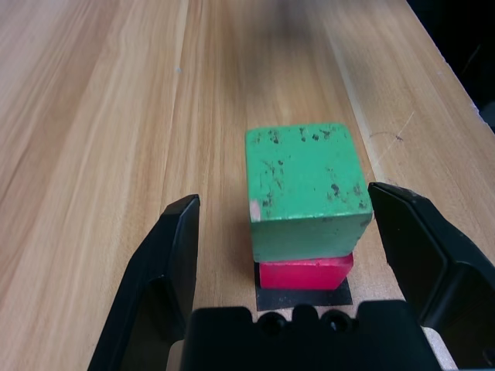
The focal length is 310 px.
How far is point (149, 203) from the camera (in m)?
0.20
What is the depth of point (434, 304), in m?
0.08
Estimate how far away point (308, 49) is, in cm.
27.4
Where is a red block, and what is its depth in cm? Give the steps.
Pixel: (312, 273)
Opposite edges: (260, 279), (349, 271)
Size in the image = sqrt((349 - 260)^2 + (279 - 271)^2) = 89 px
Actual size: about 4.1 cm
Distance = focal length * actual size / size in the image = 310 * 4.1 / 89 = 14.3 cm
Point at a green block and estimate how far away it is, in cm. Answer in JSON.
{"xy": [310, 202], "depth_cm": 10.0}
